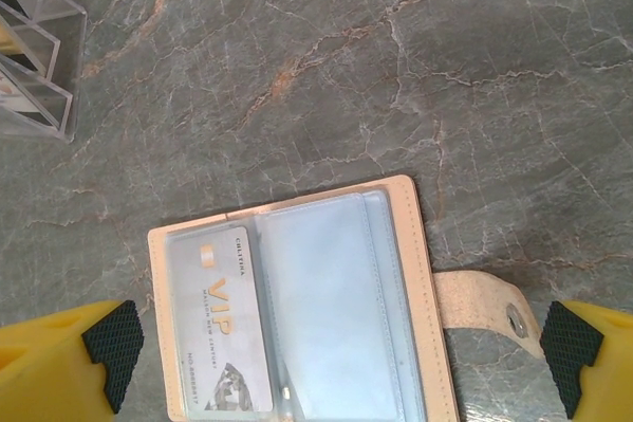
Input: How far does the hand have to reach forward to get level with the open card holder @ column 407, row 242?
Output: 69mm
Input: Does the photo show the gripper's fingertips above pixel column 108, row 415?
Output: yes
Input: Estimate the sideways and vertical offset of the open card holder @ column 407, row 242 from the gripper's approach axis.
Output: right by 27mm, then down by 30mm
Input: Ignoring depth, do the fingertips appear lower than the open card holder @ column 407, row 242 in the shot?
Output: yes
